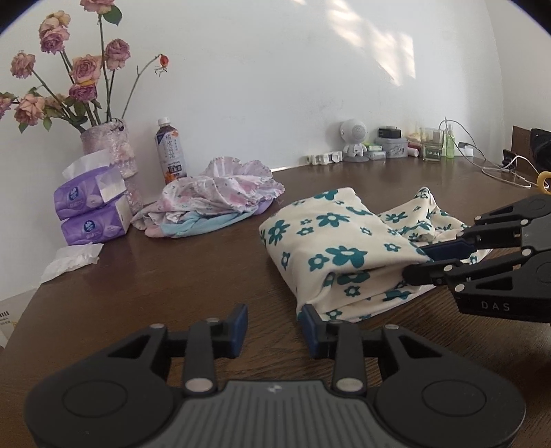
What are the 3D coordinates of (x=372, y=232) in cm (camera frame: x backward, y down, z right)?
(-22.4, -1.5, 8.9)

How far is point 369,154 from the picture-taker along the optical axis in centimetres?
72.6

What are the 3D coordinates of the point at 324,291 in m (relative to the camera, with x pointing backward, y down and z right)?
(-0.175, 0.029, 0.034)

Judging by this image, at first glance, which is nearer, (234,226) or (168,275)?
(168,275)

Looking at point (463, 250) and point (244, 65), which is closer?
point (463, 250)

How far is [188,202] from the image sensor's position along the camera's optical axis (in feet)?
1.376

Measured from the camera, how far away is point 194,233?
38.9 cm

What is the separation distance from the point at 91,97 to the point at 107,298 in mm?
424

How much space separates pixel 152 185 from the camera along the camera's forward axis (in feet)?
2.033

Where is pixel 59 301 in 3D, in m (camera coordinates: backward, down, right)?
(-0.273, 0.076, -0.321)

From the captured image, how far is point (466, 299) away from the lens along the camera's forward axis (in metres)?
0.122

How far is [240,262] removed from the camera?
30.5cm

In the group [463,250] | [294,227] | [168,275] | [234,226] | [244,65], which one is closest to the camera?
[463,250]

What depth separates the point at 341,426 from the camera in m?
0.043

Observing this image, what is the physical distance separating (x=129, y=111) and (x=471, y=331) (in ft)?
2.525

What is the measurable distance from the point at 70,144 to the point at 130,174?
9.91 inches

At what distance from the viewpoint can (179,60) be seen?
49.8 centimetres

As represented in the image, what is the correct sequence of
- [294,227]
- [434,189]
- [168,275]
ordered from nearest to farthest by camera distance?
[294,227], [168,275], [434,189]

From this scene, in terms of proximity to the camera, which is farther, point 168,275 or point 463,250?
point 168,275

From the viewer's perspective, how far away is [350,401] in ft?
0.167

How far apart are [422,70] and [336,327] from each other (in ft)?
3.589

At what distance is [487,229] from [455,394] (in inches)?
6.76

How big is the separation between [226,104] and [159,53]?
24.6 cm
